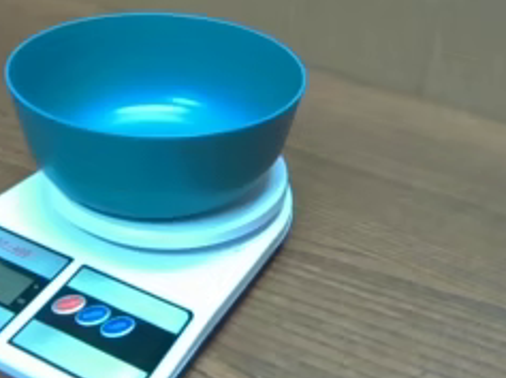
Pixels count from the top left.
Should the blue bowl at (154, 95) go down or up in the frame in order to reach the white scale at (73, 295)? Return JSON.
Answer: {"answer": "down"}
Is the blue bowl at (154, 95) too wide to go between the gripper's fingers at their full opening of 19 cm? Return JSON.
Answer: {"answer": false}
To reach the white scale at (73, 295), which way would the blue bowl at (154, 95) need to slide across the image, right or left? Return JSON.
Answer: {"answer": "left"}
